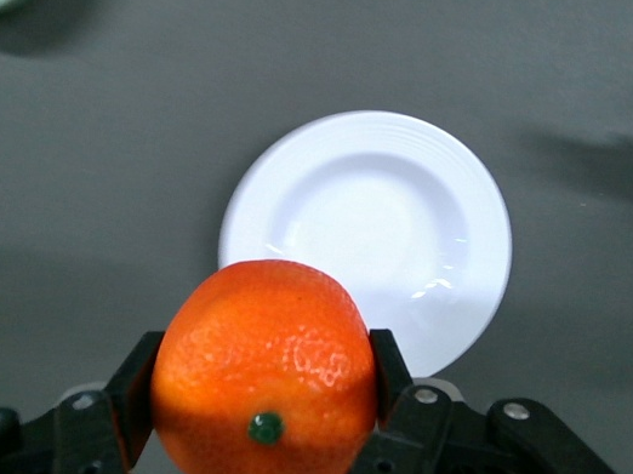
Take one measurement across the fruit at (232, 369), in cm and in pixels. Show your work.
Real size ≈ 6.0 cm
Endpoints: (154, 369), (375, 369)
Size in pixels = 375 - 154 = 221 px
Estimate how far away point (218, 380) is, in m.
0.116
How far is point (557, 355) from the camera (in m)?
0.419
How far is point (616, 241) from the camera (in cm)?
40.8
